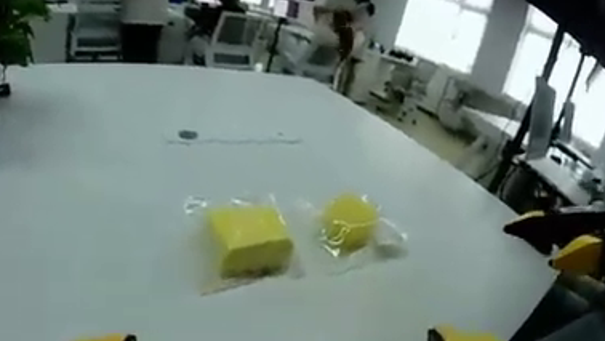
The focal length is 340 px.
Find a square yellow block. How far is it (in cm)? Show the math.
Location: (250, 234)
Edges: (216, 243), (286, 235)
Apparent span = √((286 − 216)² + (243 − 235)²) = 70 px
Actual span ≈ 8.0 cm
Depth = focal length × actual span ÷ apparent span = 340 × 8.0 ÷ 70 = 38.9 cm
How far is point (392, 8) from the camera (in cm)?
550.2
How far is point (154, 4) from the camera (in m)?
2.399
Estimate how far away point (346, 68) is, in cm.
373.6
